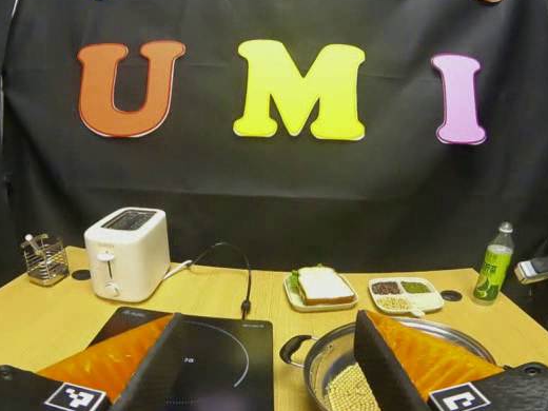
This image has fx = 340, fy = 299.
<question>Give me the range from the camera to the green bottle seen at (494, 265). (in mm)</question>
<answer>approximately 533 mm</answer>
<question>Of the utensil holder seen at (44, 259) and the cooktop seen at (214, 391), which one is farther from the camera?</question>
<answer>the utensil holder</answer>
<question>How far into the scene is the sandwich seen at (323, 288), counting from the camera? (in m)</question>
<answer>approximately 0.632 m</answer>
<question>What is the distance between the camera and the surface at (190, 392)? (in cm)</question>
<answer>approximately 32.9 cm</answer>
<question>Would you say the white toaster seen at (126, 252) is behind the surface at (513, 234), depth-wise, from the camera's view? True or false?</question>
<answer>false</answer>
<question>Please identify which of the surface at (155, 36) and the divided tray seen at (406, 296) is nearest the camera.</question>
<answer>the divided tray seen at (406, 296)</answer>
